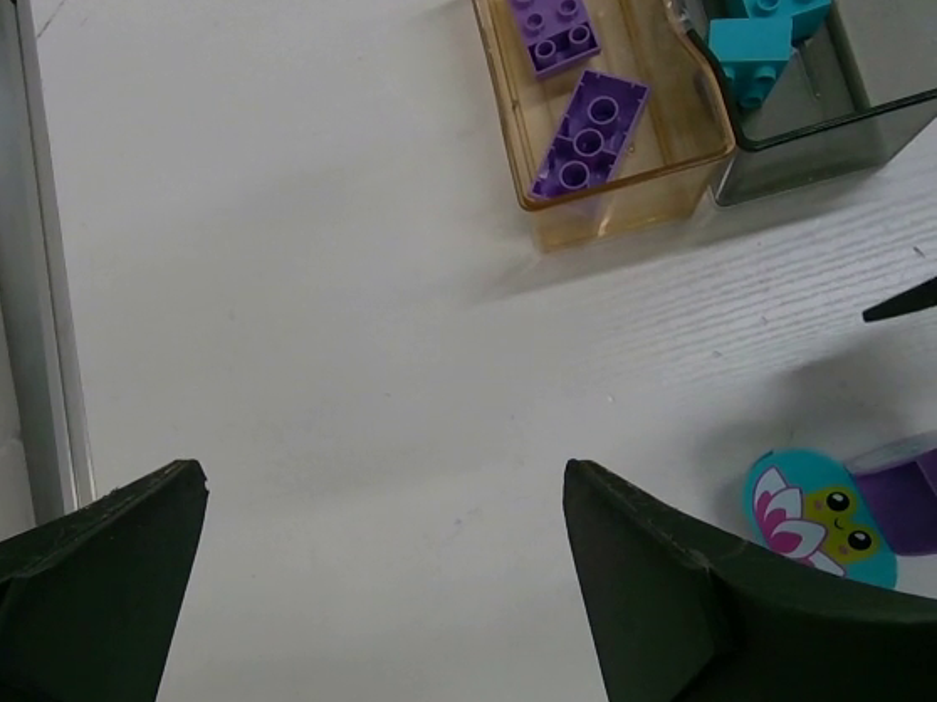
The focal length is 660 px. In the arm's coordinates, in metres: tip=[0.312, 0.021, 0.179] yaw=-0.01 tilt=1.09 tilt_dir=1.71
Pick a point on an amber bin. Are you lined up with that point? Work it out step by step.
Amber bin: at (680, 141)
Where the gripper would land if it went straight down: (491, 497)
Error right in the image ≈ 0.092 m
Error up in the image ≈ 0.155 m
Image right, in the arm's axes = (cos(yaw), sin(yaw)) = (cos(-0.01), sin(-0.01)) = (1.000, -0.010)
Image up, in the arm's axes = (-sin(yaw), cos(yaw)) = (0.010, 1.000)
Move = error right · image right + error up · image up = 0.092 · (1.000, -0.010) + 0.155 · (0.010, 1.000) = (0.094, 0.154) m
New position = tip + move = (0.312, 0.021) + (0.094, 0.154) = (0.406, 0.175) m
Distance to move = √(0.094² + 0.154²) = 0.180 m
Lined up (within 0.02 m)? 0.180 ≥ 0.02, so no
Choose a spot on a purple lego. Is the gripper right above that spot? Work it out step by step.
Purple lego: at (591, 140)
Where the gripper would land if it went straight down: (491, 497)
Error right in the image ≈ 0.054 m
Error up in the image ≈ 0.158 m
Image right, in the arm's axes = (cos(yaw), sin(yaw)) = (cos(-0.01), sin(-0.01)) = (1.000, -0.010)
Image up, in the arm's axes = (-sin(yaw), cos(yaw)) = (0.010, 1.000)
Move = error right · image right + error up · image up = 0.054 · (1.000, -0.010) + 0.158 · (0.010, 1.000) = (0.056, 0.157) m
New position = tip + move = (0.312, 0.021) + (0.056, 0.157) = (0.368, 0.178) m
Distance to move = √(0.056² + 0.157²) = 0.167 m
Lined up (within 0.02 m)? 0.167 ≥ 0.02, so no
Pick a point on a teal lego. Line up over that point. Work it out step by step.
Teal lego: at (753, 47)
Where the gripper would land if it went straight down: (491, 497)
Error right in the image ≈ 0.119 m
Error up in the image ≈ 0.178 m
Image right, in the arm's axes = (cos(yaw), sin(yaw)) = (cos(-0.01), sin(-0.01)) = (1.000, -0.010)
Image up, in the arm's axes = (-sin(yaw), cos(yaw)) = (0.010, 1.000)
Move = error right · image right + error up · image up = 0.119 · (1.000, -0.010) + 0.178 · (0.010, 1.000) = (0.121, 0.177) m
New position = tip + move = (0.312, 0.021) + (0.121, 0.177) = (0.433, 0.198) m
Distance to move = √(0.121² + 0.177²) = 0.214 m
Lined up before the move (within 0.02 m)? 0.214 ≥ 0.02, so no
